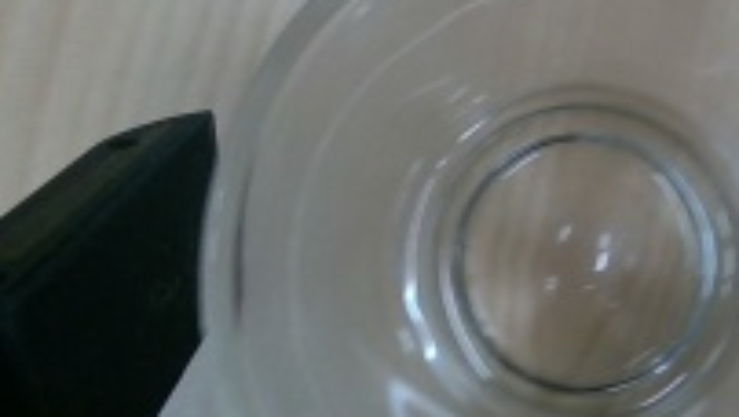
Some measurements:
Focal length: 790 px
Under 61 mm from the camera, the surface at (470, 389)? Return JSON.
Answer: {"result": false}
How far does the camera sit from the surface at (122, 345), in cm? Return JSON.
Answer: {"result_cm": 8}
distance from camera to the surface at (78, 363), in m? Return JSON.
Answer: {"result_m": 0.08}
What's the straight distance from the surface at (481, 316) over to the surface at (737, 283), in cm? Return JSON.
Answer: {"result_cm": 5}
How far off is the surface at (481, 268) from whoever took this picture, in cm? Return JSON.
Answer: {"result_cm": 15}
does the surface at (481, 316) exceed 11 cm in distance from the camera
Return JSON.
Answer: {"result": true}
